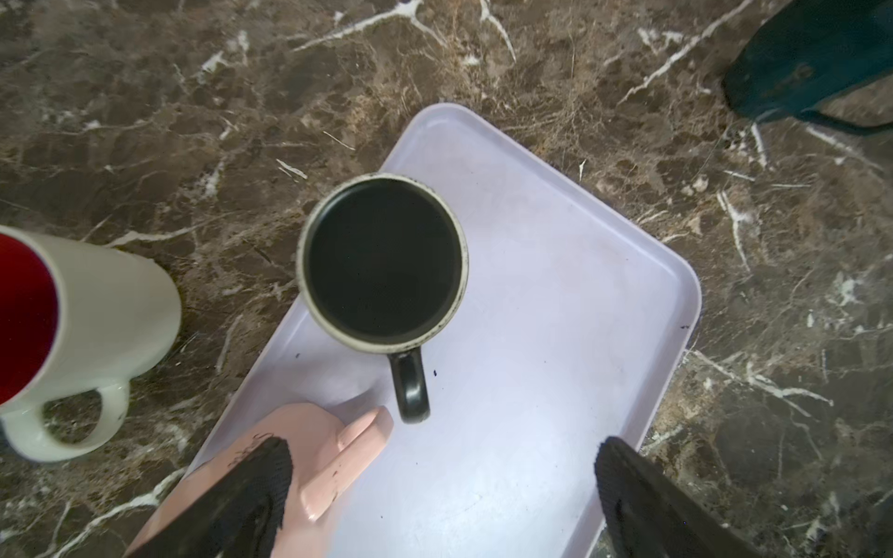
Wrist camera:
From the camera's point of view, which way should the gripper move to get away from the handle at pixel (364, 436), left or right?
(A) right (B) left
(A)

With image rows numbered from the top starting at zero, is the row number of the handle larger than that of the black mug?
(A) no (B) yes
(B)

